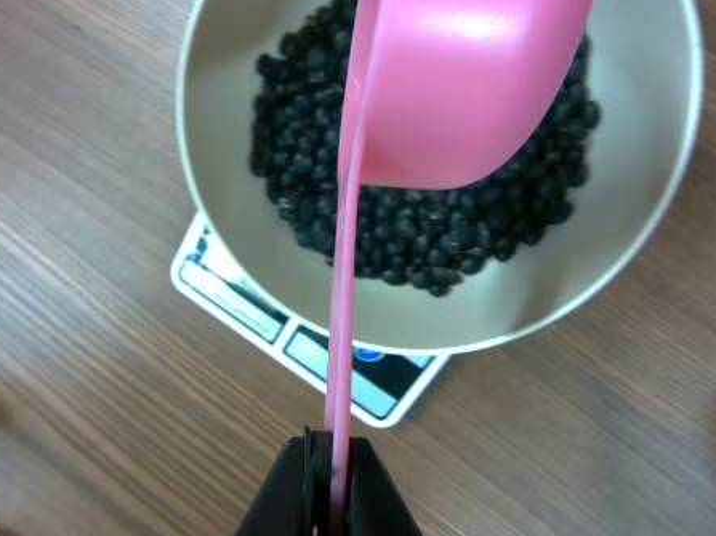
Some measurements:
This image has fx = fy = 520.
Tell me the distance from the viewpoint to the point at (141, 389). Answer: I'd estimate 32.4 centimeters.
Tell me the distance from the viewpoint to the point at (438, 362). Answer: I'd estimate 26.6 centimeters.
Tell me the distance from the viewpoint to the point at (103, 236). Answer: I'd estimate 31.1 centimeters.
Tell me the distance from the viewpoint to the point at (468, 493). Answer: I'd estimate 29.7 centimeters.
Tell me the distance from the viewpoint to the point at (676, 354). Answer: I'd estimate 26.7 centimeters.
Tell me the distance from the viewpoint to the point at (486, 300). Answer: I'd estimate 21.0 centimeters.
